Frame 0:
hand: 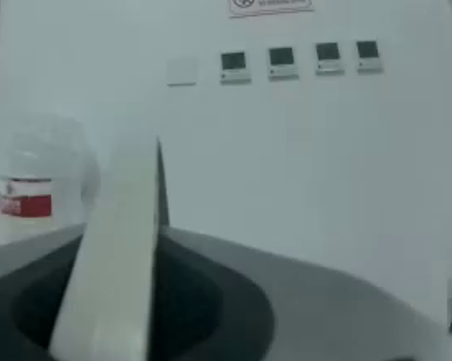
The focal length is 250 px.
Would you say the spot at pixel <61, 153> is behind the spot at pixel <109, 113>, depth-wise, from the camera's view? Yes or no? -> No.
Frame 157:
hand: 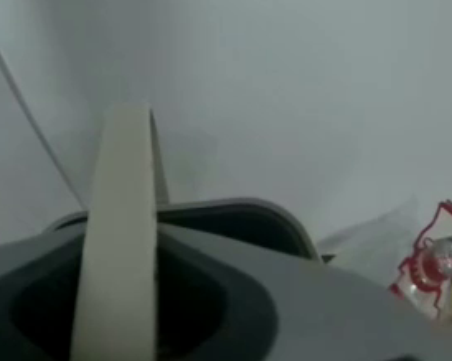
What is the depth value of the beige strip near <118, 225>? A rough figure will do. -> Roughly 85 millimetres.
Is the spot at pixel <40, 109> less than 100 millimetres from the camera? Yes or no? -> No.
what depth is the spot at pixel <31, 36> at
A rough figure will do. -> The spot at pixel <31, 36> sits about 205 millimetres away.
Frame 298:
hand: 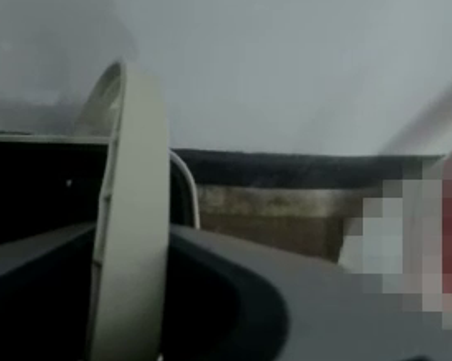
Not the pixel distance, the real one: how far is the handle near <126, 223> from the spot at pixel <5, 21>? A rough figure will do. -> Estimated: 207 millimetres.
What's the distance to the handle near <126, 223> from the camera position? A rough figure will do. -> I'd estimate 85 millimetres.
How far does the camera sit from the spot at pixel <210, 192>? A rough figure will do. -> 411 millimetres or so.
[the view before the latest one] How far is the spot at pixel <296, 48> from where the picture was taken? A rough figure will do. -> Around 266 millimetres.
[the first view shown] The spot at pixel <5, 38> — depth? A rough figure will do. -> That's 644 millimetres.
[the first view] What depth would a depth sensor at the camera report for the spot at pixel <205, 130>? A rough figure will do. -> The camera is 716 millimetres from the spot at pixel <205, 130>.
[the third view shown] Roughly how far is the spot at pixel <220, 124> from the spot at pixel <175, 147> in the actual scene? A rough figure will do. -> It comes to 74 millimetres.
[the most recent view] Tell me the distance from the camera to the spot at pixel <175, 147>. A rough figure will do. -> It's 322 millimetres away.
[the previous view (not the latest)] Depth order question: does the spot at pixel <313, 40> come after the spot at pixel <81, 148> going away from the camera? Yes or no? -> No.
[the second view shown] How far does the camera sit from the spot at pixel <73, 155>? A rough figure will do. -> It's roughly 407 millimetres from the lens.
